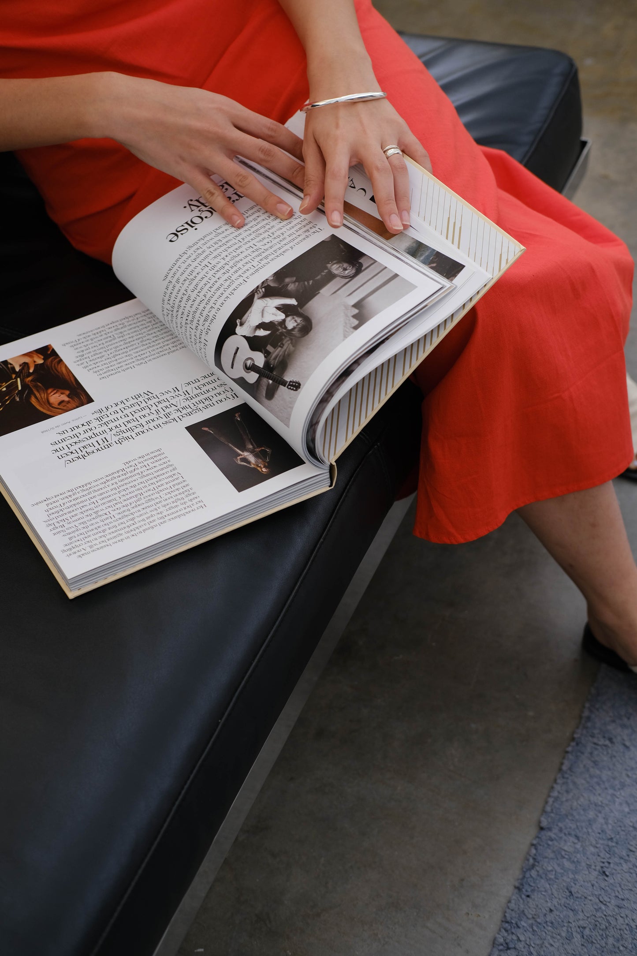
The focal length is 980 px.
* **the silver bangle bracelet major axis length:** 6 cm
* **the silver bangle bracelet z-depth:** 72 cm
